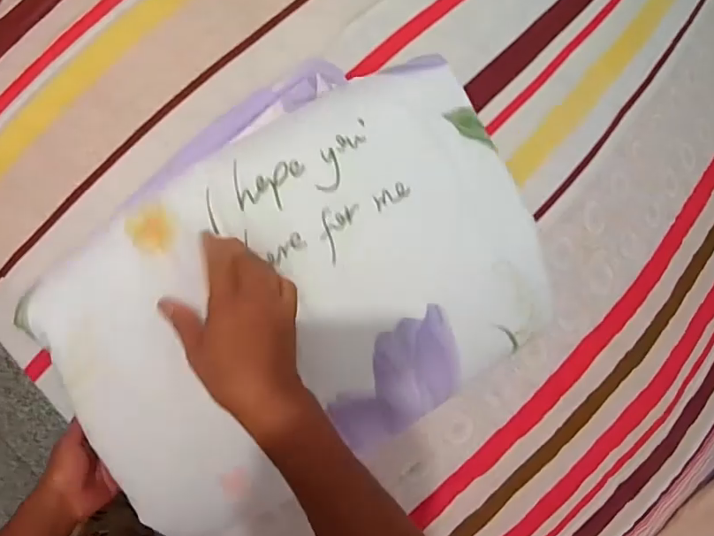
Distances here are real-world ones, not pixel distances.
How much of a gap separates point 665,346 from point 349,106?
2.123 ft

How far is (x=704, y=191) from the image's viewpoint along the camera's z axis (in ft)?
2.55

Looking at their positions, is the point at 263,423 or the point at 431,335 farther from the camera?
the point at 431,335

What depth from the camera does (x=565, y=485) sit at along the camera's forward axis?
752mm

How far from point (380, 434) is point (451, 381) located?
0.09m

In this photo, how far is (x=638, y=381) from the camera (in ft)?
2.51

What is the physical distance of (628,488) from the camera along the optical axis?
785mm

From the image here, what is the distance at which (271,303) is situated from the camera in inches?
16.82

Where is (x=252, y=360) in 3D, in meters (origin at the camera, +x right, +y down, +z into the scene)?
(-0.076, 0.068, 0.392)

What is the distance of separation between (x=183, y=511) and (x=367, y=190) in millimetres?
359

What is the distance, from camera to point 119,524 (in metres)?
0.67

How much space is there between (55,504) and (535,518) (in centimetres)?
66.7

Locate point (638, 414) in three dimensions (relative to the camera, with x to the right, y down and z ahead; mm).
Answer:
(465, 224, 769)

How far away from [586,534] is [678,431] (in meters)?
0.24

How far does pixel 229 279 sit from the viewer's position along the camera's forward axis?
0.42m

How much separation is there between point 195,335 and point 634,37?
78.6cm

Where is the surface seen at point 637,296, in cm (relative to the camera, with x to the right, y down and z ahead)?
(43.7, 4.2, 75.7)

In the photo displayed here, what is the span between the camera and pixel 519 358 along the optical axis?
70.2cm

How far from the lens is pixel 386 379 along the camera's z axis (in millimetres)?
510
